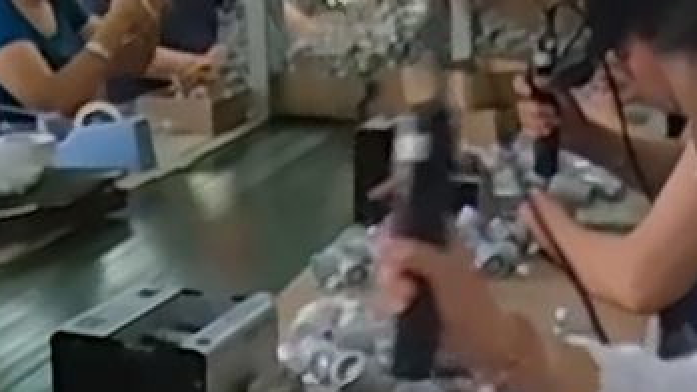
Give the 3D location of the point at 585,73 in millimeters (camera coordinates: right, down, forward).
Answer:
(313, -163, 1651)

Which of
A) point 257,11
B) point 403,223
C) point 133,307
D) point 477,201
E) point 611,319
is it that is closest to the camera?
point 403,223

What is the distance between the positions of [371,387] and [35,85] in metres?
1.976

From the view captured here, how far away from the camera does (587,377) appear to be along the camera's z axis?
0.908 m

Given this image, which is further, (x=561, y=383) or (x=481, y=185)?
(x=481, y=185)

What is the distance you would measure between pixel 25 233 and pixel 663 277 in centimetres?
90.3

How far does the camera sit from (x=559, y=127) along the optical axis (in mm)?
1752

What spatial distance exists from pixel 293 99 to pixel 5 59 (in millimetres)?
643

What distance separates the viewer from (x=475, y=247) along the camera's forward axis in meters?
1.626

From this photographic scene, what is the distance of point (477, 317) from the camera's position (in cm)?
90.4

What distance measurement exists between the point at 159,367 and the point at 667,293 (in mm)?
724

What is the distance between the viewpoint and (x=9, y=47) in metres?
2.848

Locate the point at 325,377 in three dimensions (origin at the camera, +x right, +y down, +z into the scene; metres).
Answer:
(-0.020, 0.159, 1.100)

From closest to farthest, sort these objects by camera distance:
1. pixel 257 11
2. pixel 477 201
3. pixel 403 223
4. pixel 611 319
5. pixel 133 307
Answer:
pixel 403 223
pixel 133 307
pixel 611 319
pixel 477 201
pixel 257 11

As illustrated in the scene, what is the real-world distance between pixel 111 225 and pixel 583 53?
798 millimetres

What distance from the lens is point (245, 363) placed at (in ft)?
3.083

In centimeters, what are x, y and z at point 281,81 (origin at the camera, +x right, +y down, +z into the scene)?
(-15.3, -26.3, 290.5)

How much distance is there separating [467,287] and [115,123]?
151.0 centimetres

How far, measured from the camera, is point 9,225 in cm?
180.1

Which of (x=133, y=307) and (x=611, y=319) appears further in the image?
(x=611, y=319)

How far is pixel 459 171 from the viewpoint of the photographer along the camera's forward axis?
1.767 meters

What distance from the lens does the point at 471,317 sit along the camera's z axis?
0.903 metres
